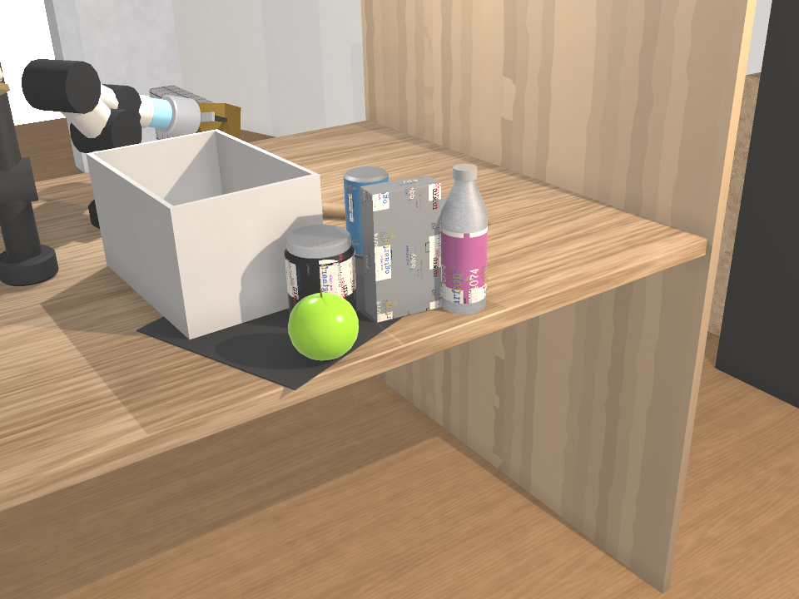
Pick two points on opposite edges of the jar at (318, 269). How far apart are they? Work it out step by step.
Actual size ≈ 8.4 cm
Endpoints: (285, 271), (354, 267)
Size in the image = √((354 - 285)² + (271 - 267)²) = 69 px
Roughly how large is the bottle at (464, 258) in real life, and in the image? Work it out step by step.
Actual size ≈ 19.2 cm
Endpoints: (464, 164), (464, 314)
Size in the image = 314 - 164 = 150 px
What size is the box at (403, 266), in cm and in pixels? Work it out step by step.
Actual size ≈ 17.3 cm
Endpoints: (400, 180), (406, 314)
Size in the image = √((406 - 400)² + (314 - 180)²) = 134 px
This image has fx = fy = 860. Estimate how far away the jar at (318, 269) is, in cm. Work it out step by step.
Distance = focal length · actual size / size in the image = 860 · 8.4 / 69 = 104.7 cm
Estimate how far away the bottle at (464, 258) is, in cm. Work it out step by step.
Distance = focal length · actual size / size in the image = 860 · 19.2 / 150 = 110.1 cm
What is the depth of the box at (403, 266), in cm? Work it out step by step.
Distance = focal length · actual size / size in the image = 860 · 17.3 / 134 = 111.0 cm
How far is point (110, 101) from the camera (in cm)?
141.1
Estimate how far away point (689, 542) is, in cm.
173.8
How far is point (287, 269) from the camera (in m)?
1.054
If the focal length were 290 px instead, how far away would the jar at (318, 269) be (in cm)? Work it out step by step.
Distance = focal length · actual size / size in the image = 290 · 8.4 / 69 = 35.3 cm
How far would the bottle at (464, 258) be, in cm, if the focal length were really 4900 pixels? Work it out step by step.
Distance = focal length · actual size / size in the image = 4900 · 19.2 / 150 = 627.2 cm
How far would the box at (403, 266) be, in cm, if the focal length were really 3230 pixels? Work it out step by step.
Distance = focal length · actual size / size in the image = 3230 · 17.3 / 134 = 417.0 cm
